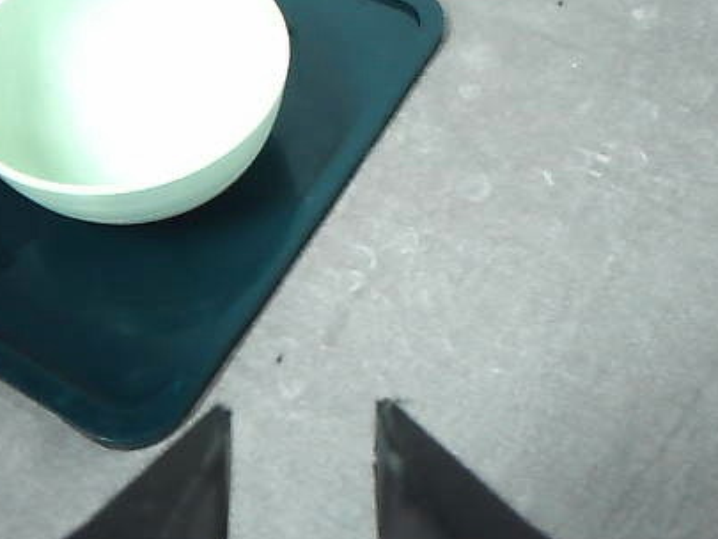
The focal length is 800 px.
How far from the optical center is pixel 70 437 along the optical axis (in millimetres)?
296

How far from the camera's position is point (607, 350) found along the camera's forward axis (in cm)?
32.1

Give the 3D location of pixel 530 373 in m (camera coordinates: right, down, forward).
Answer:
(0.066, 0.040, 0.316)

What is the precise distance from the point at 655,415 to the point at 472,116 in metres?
0.15

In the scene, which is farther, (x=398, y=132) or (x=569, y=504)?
(x=398, y=132)

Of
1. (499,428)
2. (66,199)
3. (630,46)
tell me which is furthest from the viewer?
(630,46)

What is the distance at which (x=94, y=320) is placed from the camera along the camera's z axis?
0.32 metres

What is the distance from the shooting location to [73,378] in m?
0.30

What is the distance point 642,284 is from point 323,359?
0.438 ft

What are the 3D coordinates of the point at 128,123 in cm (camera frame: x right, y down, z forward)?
(-10.5, -6.7, 35.8)

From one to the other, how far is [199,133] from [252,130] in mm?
72

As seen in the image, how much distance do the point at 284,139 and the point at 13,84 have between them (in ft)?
0.39

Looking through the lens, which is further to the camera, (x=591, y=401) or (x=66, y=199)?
(x=591, y=401)

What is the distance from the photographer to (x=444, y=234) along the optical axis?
0.35 m

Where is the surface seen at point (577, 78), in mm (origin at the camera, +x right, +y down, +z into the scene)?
(104, -92, 391)

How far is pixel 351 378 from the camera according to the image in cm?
31.2

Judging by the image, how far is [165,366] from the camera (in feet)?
1.00

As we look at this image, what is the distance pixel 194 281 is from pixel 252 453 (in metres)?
0.07

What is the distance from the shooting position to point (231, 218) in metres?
0.34

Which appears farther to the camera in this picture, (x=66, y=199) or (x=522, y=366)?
(x=522, y=366)

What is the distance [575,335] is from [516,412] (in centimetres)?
4.1

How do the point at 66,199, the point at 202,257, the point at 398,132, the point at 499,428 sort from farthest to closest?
1. the point at 398,132
2. the point at 202,257
3. the point at 499,428
4. the point at 66,199

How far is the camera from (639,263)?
1.119ft
